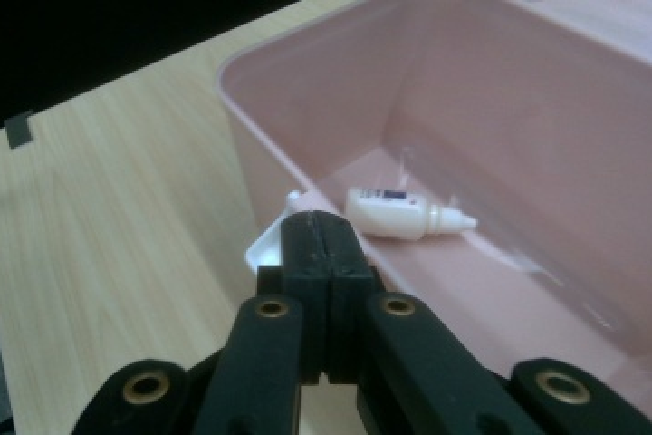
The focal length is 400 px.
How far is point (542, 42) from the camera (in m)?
0.20
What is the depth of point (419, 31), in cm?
24.6
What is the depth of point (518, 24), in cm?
20.1
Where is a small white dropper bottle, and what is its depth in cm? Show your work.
Pixel: (406, 216)
Edges: (344, 207), (475, 225)
Span in pixels = √((475 − 344)² + (225 − 207)²) = 132 px
True span ≈ 8.6 cm
Depth = focal length × true span ÷ span in pixels = 400 × 8.6 ÷ 132 = 26.1 cm
